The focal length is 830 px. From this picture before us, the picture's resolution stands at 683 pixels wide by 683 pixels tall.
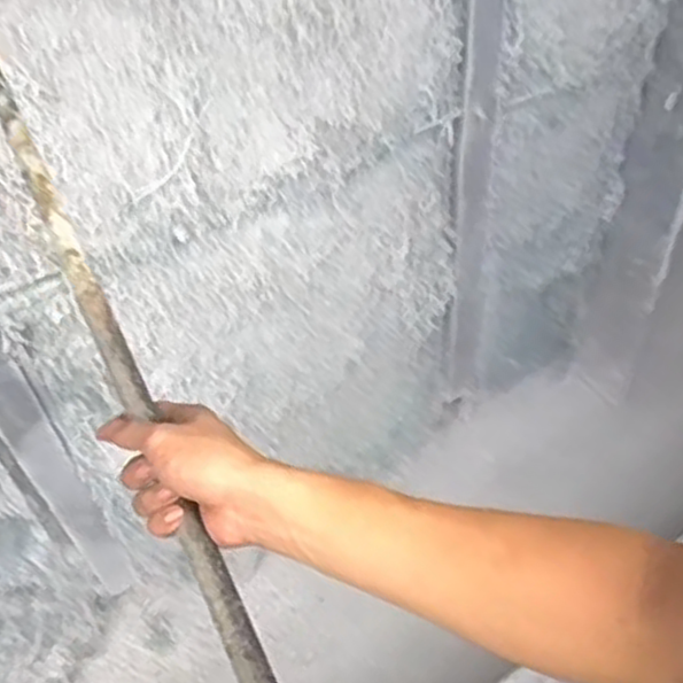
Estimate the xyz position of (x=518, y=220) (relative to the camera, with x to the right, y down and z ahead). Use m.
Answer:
(0.482, -0.322, 2.217)

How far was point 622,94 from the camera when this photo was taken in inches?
80.35

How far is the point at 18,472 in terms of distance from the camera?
1768mm

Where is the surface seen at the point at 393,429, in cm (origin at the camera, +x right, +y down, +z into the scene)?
(16.6, 27.8, 254.7)

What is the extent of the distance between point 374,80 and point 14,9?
655mm

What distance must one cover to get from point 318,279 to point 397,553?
4.736ft

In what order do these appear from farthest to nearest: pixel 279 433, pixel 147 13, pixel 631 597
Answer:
pixel 279 433 → pixel 147 13 → pixel 631 597

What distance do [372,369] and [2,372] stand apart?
944 mm

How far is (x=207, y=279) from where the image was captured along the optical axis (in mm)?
1701

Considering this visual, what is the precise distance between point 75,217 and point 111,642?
1294mm

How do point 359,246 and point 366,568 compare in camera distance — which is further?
point 359,246

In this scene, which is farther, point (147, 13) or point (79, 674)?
point (79, 674)

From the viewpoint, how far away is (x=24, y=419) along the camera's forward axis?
5.527 feet

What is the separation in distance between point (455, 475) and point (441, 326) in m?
0.597

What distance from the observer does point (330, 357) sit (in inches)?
82.01

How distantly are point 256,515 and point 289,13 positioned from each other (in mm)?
1162

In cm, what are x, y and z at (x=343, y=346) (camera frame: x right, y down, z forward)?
(1.2, 1.6, 209.0)

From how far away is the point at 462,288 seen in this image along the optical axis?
2256mm

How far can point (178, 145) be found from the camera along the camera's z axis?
1479 millimetres

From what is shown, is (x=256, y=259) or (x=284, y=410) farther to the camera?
(x=284, y=410)

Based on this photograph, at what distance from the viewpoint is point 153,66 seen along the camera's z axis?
1383 millimetres

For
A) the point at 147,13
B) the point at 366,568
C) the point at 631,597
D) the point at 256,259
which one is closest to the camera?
the point at 631,597

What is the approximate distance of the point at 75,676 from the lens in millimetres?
2199
